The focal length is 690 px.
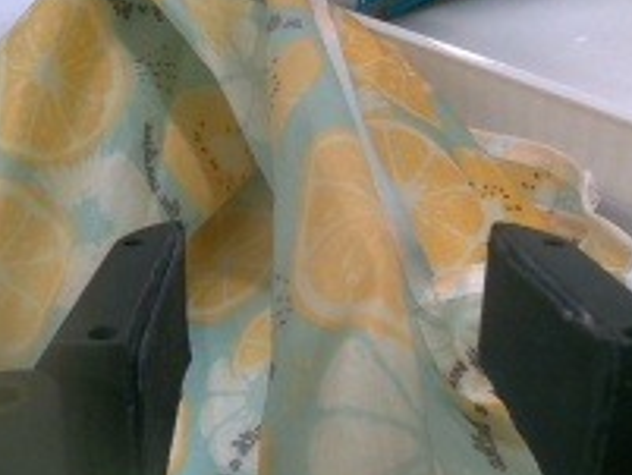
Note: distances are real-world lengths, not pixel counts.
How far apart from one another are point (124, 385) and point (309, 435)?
0.118 ft

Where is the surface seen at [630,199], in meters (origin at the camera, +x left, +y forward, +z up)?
(-0.096, 0.215, 0.012)

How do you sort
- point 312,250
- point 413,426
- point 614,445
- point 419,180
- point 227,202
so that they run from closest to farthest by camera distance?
point 614,445, point 413,426, point 312,250, point 419,180, point 227,202

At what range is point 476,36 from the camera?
0.972ft

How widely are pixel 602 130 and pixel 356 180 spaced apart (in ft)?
0.34

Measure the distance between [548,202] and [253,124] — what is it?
0.291 ft

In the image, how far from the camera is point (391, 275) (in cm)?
12.0

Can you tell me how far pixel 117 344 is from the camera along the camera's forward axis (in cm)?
7.1

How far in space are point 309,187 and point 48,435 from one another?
86 millimetres

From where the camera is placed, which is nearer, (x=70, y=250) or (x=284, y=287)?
(x=284, y=287)

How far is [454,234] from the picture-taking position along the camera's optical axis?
16.4 centimetres

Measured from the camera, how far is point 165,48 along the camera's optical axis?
20.4cm

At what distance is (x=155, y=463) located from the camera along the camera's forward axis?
0.08 metres

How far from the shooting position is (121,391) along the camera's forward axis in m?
0.07

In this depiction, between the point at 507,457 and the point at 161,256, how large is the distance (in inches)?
3.00

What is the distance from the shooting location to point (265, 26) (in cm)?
19.4

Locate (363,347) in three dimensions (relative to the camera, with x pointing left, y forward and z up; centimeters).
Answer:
(-0.7, 10.9, -1.7)

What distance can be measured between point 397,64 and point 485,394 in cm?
10.4

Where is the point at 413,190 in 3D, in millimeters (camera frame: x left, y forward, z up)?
(-24, 170, 12)

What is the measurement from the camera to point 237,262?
22.8 centimetres

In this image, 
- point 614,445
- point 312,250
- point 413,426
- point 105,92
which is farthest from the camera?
point 105,92

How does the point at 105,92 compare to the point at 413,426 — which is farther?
the point at 105,92
